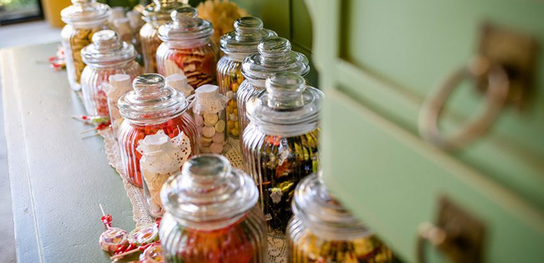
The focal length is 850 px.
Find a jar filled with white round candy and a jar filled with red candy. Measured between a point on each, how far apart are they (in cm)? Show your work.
Jar filled with white round candy: at (160, 164), depth ≈ 99.9 cm
Jar filled with red candy: at (151, 118), depth ≈ 106.8 cm
Gap across the image ≈ 5.8 cm
Depth gap = 106.8 - 99.9 = 6.9 cm
Straight-line distance = √(gap across the image² + depth gap²) = √(5.8² + 6.9²) = 9.0 cm
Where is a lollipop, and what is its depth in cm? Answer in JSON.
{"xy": [111, 235], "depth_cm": 99.0}
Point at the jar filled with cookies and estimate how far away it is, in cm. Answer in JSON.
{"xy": [281, 142], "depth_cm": 96.5}
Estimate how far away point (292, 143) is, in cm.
96.2
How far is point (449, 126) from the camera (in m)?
0.64
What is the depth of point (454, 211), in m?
0.65
